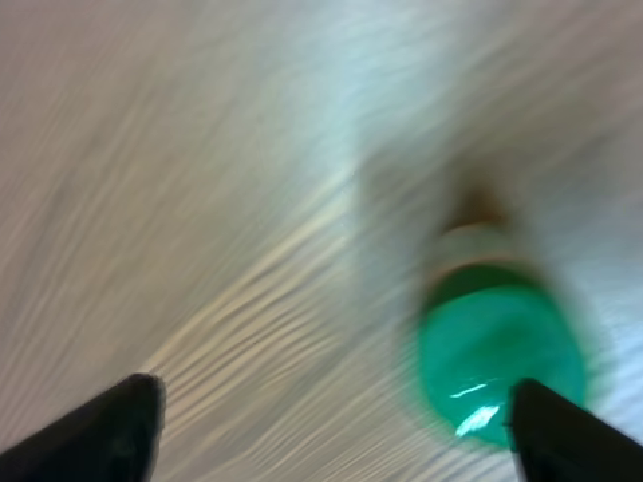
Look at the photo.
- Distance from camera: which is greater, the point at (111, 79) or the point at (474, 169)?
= point at (111, 79)
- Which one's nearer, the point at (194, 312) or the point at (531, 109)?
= point at (531, 109)
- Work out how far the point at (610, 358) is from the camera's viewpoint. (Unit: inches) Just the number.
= 8.6
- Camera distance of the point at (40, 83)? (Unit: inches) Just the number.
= 10.0
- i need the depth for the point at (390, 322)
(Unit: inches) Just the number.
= 9.6
